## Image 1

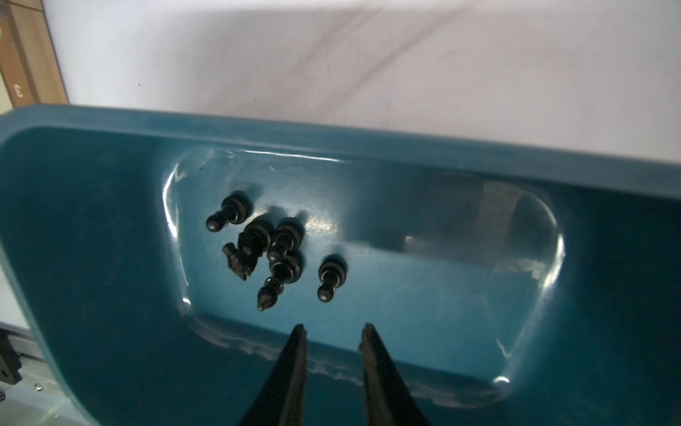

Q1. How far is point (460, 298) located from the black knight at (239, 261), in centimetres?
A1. 11.6 centimetres

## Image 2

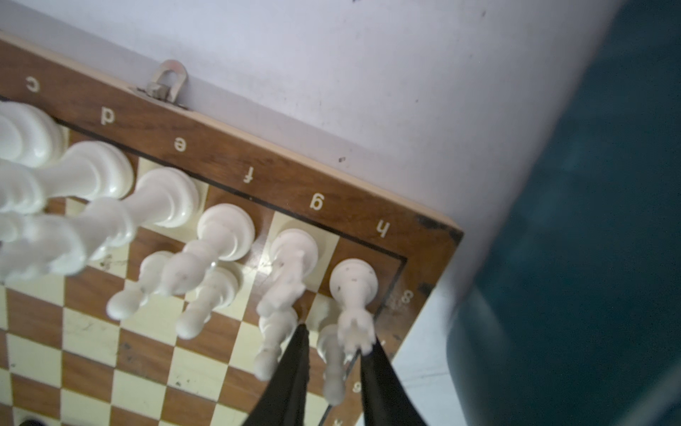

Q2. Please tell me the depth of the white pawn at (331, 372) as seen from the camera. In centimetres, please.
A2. 7.9 centimetres

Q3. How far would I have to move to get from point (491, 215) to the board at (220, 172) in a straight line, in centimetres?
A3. 10.8 centimetres

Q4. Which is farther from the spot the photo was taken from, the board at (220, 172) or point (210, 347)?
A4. point (210, 347)

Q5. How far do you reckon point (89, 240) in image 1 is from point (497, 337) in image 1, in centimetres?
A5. 21.6 centimetres

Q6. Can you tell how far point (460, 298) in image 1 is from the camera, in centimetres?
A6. 12.8 centimetres

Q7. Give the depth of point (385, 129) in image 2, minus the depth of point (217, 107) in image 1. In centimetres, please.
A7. -3.1 centimetres

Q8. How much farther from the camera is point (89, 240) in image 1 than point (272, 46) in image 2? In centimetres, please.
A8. 2.8 centimetres

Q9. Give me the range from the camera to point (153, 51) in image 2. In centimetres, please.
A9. 8.8 centimetres

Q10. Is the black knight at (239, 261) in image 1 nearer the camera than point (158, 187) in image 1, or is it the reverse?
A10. the black knight at (239, 261) in image 1

